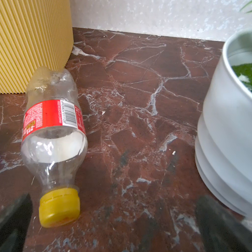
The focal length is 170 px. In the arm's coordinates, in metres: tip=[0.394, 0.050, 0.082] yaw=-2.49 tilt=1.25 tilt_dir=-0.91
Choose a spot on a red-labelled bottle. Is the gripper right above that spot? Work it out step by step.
Red-labelled bottle: pixel (55, 134)
Spot straight below the gripper: (110, 232)
Offset right in the picture ≈ -0.048 m
Offset up in the picture ≈ 0.056 m
Picture right, in the arm's axes = (cos(yaw), sin(yaw)) = (cos(-2.49), sin(-2.49)) = (-0.795, -0.606)
Picture up, in the arm's axes = (-sin(yaw), cos(yaw)) = (0.606, -0.795)
Move = offset right * picture right + offset up * picture up = -0.048 * (-0.795, -0.606) + 0.056 * (0.606, -0.795) = (0.072, -0.015) m
Goal = tip + move = (0.394, 0.050) + (0.072, -0.015) = (0.466, 0.035) m
Length of the move = sqrt(0.072^2 + (-0.015)^2) = 0.074 m
Lined up (within 0.02 m)? 0.074 >= 0.02, so no
